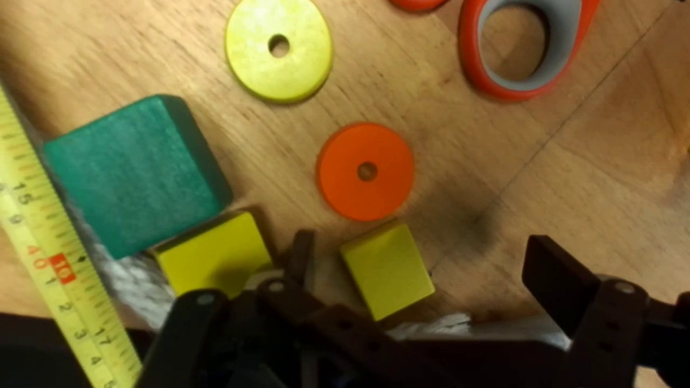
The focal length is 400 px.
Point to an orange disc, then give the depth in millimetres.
x=366, y=194, 147 mm
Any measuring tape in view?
yes
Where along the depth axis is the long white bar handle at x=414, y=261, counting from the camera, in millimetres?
There isn't a long white bar handle in this view.
